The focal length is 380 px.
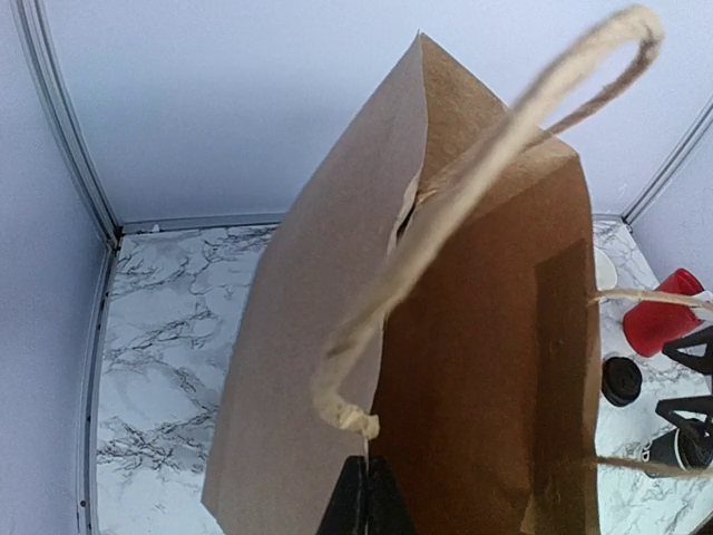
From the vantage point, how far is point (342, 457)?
0.092 meters

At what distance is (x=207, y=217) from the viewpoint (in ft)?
1.967

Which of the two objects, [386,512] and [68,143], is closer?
[386,512]

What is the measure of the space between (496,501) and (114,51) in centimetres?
57.9

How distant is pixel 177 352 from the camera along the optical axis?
1.510 ft

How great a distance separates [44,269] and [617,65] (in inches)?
36.84

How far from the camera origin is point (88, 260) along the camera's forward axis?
501 millimetres

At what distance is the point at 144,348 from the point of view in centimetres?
45.3

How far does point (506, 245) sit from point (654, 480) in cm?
59.0

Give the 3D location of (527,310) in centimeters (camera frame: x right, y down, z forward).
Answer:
(8.8, 1.9, 18.9)

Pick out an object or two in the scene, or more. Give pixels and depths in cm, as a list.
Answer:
- paper bag [490,368]: 19.4 cm
- red cup [660,326]: 52.2 cm
- loose black lid [621,379]: 51.0 cm

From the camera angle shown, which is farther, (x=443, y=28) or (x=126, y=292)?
(x=126, y=292)

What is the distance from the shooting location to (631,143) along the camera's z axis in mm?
626

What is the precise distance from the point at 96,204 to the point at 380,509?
0.638 metres

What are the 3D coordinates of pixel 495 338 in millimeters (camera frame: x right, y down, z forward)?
(73, 35, 198)

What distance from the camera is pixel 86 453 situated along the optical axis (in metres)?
0.374

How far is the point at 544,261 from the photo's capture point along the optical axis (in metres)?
0.186
